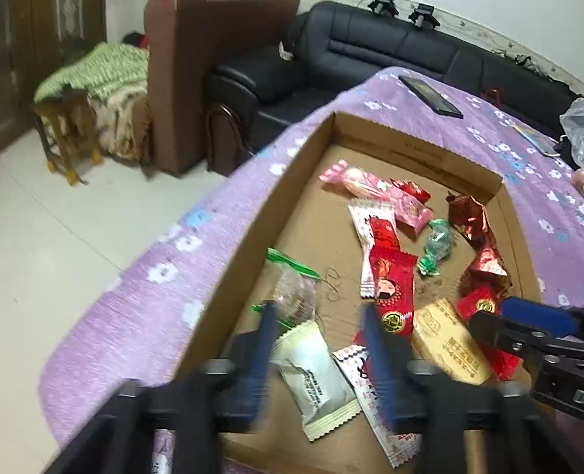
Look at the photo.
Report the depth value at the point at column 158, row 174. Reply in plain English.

Looking through the camera, the point at column 158, row 174 is about 1.45 metres away.

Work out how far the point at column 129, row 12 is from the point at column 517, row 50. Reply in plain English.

The distance from the point at column 129, row 12 to the point at column 517, row 50 is 3.08 metres.

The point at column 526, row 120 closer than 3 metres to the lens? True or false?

True.

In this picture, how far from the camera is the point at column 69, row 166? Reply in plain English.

The point at column 69, row 166 is at a depth of 1.31 metres.

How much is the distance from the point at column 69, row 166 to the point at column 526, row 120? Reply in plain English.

Measured point to point, the point at column 69, row 166 and the point at column 526, row 120 are 2.43 metres apart.

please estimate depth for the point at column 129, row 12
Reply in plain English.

The camera sees the point at column 129, row 12 at a depth of 1.92 metres.

